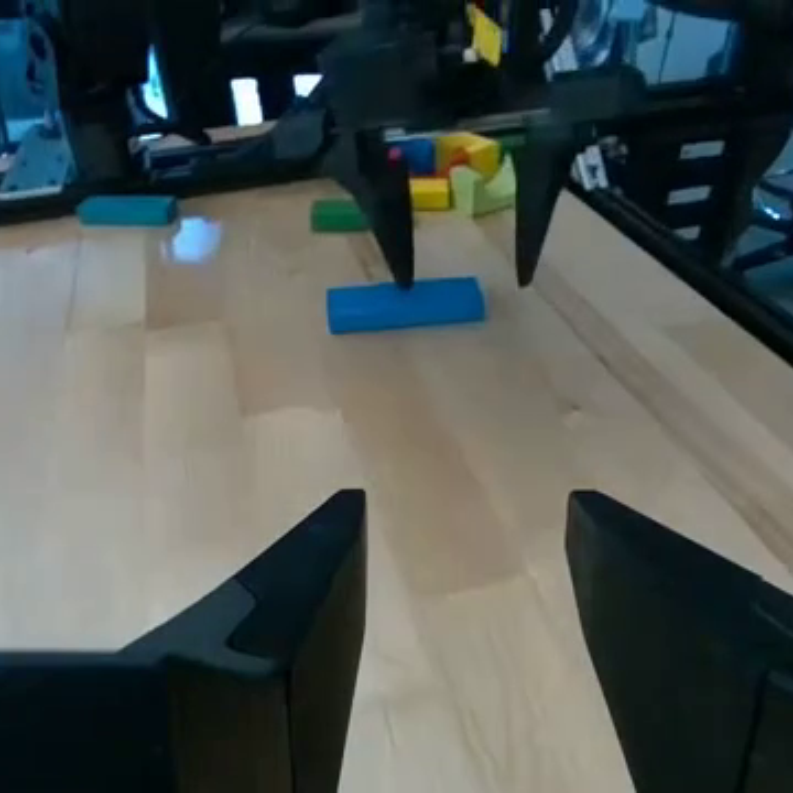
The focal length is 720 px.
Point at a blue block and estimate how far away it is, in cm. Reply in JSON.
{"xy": [371, 307], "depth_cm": 40.9}
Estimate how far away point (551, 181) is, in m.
0.333
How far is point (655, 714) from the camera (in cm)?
7.7
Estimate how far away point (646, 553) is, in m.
0.081
